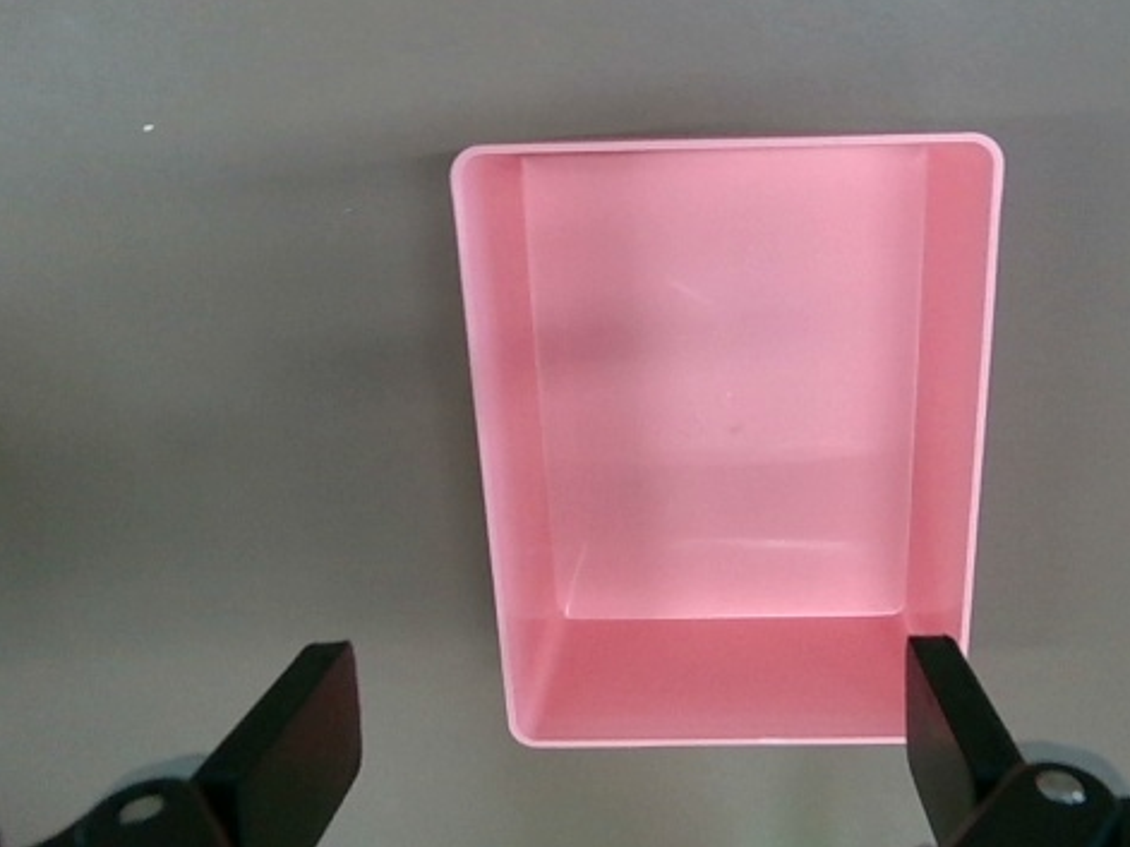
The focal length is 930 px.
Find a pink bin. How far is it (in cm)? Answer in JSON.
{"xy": [728, 334], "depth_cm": 52.9}
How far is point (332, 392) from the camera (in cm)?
54.5
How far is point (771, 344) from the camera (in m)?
0.530
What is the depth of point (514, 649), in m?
0.498
